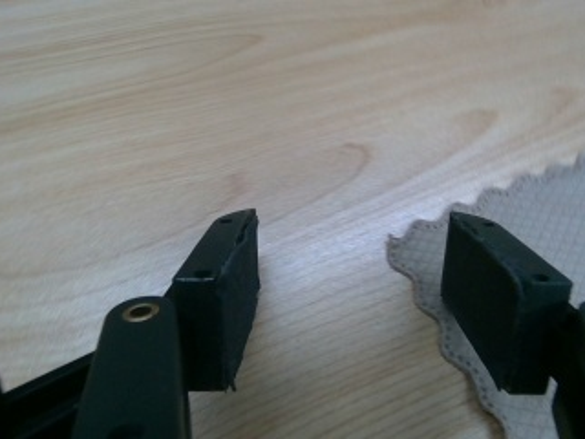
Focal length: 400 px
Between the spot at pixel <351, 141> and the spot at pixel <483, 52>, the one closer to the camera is the spot at pixel <351, 141>.
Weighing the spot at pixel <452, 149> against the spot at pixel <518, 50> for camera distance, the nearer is the spot at pixel <452, 149>.
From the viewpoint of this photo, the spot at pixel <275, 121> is 13.6 centimetres away.
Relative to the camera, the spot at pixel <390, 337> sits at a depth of 10.3 centimetres.
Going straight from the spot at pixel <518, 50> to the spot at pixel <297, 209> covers 11.6 centimetres.
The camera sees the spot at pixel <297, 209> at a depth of 12.1 centimetres.
